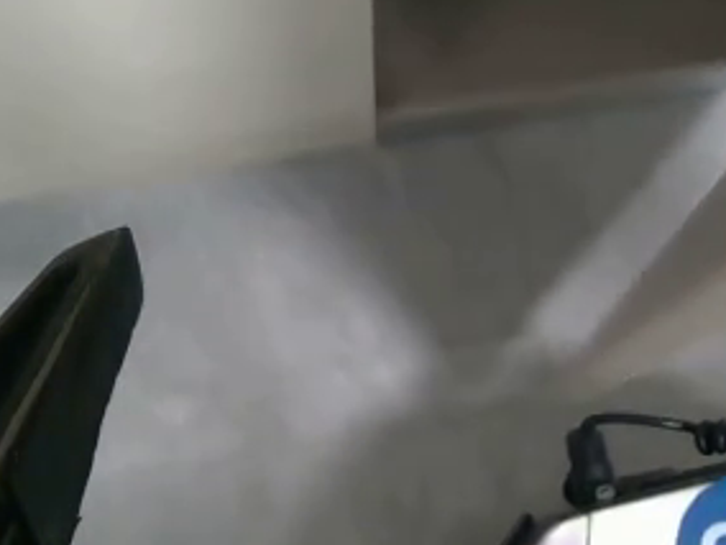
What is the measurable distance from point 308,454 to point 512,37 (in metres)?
0.39

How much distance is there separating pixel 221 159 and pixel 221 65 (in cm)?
13.9

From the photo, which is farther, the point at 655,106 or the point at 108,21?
the point at 655,106

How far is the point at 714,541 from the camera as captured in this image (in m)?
0.47

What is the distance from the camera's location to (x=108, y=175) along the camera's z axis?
0.64 meters

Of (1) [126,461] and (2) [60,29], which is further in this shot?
(1) [126,461]

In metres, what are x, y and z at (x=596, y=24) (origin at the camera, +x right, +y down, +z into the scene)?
(0.192, -0.204, 0.684)

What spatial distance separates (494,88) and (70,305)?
1.827 feet

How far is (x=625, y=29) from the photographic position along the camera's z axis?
2.237 feet

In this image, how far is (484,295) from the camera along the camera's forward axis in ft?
2.46

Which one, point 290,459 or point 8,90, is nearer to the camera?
point 8,90

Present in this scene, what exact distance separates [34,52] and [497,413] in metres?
0.46

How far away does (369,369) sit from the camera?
0.74 metres

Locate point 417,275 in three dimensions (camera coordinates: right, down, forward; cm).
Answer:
(4.9, 0.4, 75.7)

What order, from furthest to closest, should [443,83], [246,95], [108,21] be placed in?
1. [443,83]
2. [246,95]
3. [108,21]

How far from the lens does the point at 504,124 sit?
790mm

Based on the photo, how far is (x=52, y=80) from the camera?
0.50 metres

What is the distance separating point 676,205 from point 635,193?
0.04 meters

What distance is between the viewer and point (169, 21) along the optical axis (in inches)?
18.27

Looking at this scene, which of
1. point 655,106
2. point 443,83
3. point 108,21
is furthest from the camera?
point 655,106

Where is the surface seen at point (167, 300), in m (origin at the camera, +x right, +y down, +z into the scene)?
(-0.177, 0.026, 0.755)

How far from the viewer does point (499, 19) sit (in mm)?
687

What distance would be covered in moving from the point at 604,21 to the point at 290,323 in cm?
37.2
